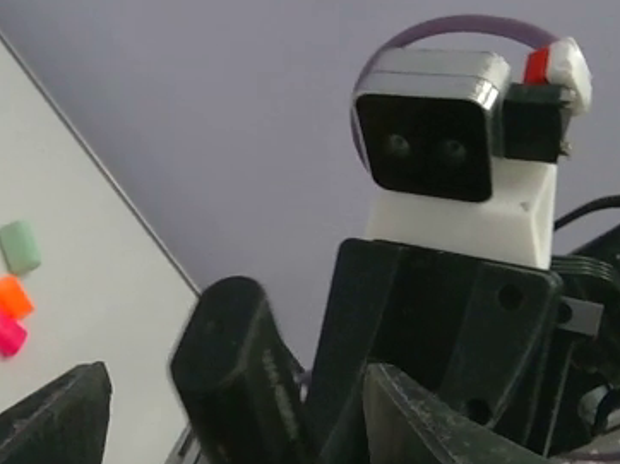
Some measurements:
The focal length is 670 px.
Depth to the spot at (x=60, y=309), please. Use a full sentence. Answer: From the lens, the spot at (x=60, y=309) is about 52.4 cm away.
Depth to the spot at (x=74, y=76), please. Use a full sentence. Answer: From the lens, the spot at (x=74, y=76) is about 75.8 cm away.
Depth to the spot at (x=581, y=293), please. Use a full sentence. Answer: From the lens, the spot at (x=581, y=293) is about 24.8 cm away.
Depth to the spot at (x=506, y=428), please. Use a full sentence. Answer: From the lens, the spot at (x=506, y=428) is about 17.9 cm away.
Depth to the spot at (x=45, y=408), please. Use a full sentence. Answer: From the lens, the spot at (x=45, y=408) is about 10.7 cm away.
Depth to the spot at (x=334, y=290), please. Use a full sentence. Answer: From the lens, the spot at (x=334, y=290) is about 20.7 cm away.
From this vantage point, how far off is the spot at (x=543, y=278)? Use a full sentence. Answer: From the look of it, the spot at (x=543, y=278) is 18.5 cm from the camera.
